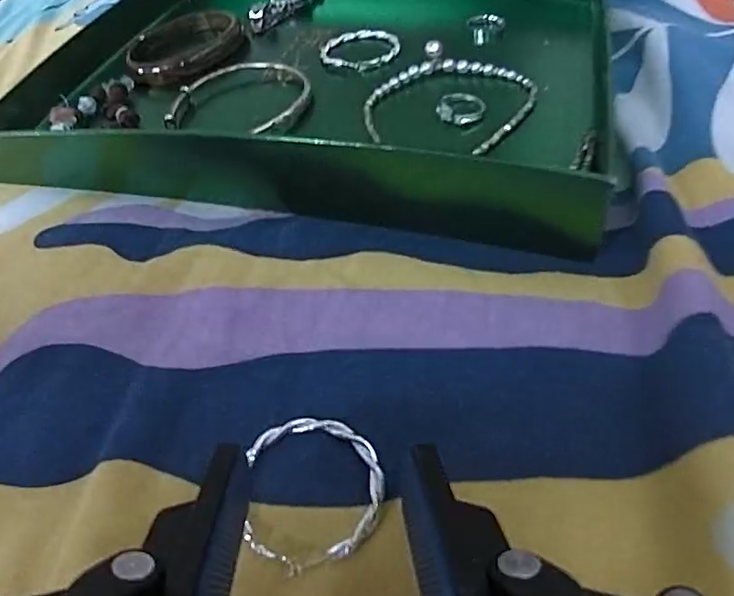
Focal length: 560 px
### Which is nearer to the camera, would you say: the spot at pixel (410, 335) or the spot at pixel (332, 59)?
spot at pixel (410, 335)

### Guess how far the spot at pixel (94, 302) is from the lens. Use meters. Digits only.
0.176

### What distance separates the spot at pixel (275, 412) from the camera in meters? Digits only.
0.146

